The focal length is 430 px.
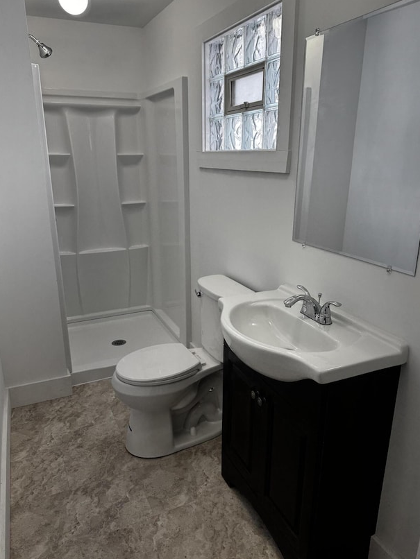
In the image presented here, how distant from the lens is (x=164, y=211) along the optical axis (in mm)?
3370

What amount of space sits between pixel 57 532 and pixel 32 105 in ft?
6.63

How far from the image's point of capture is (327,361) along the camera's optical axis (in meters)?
1.26

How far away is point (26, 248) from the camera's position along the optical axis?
7.83 feet

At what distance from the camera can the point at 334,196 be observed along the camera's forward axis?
1.59 meters

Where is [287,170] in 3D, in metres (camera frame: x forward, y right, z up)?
(1.76, 0.32, 0.45)

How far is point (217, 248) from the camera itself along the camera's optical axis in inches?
98.5

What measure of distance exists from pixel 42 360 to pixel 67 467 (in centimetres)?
74

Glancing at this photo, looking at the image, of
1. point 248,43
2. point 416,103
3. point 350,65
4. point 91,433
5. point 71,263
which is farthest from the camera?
point 71,263

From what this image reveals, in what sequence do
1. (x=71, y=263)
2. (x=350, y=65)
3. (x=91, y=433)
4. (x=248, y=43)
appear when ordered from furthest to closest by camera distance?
(x=71, y=263) > (x=91, y=433) > (x=248, y=43) > (x=350, y=65)

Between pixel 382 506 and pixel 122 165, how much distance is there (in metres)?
3.09

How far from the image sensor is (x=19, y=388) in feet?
8.39

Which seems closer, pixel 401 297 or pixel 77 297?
pixel 401 297

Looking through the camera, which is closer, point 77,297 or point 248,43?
point 248,43

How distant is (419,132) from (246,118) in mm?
1021

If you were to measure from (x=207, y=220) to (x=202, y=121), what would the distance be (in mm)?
571

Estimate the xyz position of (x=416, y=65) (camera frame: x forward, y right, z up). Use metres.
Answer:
(1.21, 0.59, 0.61)

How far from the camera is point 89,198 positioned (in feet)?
11.8

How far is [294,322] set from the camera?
1.64 metres

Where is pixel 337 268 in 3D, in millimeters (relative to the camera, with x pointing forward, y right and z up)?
(1585, 473, 43)

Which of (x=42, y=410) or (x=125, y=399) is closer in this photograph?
(x=125, y=399)

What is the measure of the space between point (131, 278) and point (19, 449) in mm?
1910

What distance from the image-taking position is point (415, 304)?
4.24ft
